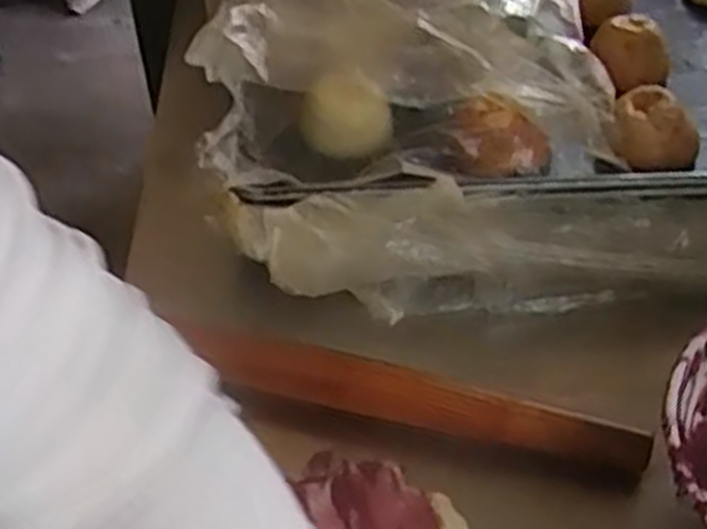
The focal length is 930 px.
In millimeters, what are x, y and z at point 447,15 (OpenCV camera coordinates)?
(69, -179, 683)

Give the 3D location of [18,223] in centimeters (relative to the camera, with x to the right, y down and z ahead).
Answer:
(-9.3, -1.1, 27.0)

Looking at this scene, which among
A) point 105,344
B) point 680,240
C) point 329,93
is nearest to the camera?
point 105,344

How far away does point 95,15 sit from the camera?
223.0cm

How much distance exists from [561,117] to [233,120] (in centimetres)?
23.2

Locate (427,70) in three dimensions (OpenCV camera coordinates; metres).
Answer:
(0.055, -0.142, 0.691)

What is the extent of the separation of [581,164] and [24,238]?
485mm

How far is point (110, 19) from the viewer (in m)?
2.219

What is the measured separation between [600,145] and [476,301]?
0.148m

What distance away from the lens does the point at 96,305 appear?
0.962 ft

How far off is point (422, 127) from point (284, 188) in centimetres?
14.0

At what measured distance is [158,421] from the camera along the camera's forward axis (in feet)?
0.959

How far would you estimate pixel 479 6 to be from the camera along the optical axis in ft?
2.278

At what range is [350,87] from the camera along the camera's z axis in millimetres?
739

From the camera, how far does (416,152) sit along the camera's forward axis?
734 millimetres

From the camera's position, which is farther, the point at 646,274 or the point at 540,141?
the point at 540,141

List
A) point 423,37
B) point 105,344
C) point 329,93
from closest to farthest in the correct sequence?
1. point 105,344
2. point 423,37
3. point 329,93

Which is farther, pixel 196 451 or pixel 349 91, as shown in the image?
pixel 349 91

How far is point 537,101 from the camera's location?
65.7 centimetres

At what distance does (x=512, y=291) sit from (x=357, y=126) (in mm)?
210

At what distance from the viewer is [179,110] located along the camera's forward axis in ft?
3.529

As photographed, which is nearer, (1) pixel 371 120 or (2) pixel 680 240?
(2) pixel 680 240

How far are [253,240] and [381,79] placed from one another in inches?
7.47
